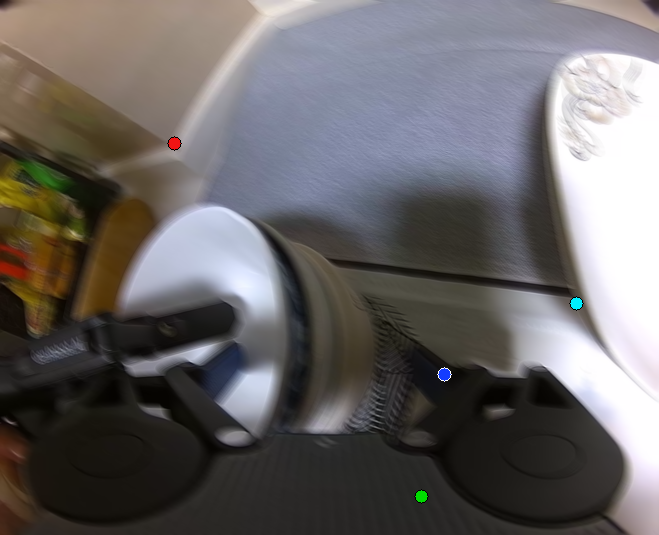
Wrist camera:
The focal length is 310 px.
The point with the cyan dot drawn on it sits 12.3 cm from the camera.
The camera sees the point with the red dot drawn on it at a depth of 25.8 cm.
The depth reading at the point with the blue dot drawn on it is 9.4 cm.
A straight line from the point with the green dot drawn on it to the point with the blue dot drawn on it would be 5.8 cm long.
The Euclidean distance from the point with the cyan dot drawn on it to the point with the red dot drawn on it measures 34.7 cm.
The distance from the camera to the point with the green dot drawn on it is 4.0 cm.
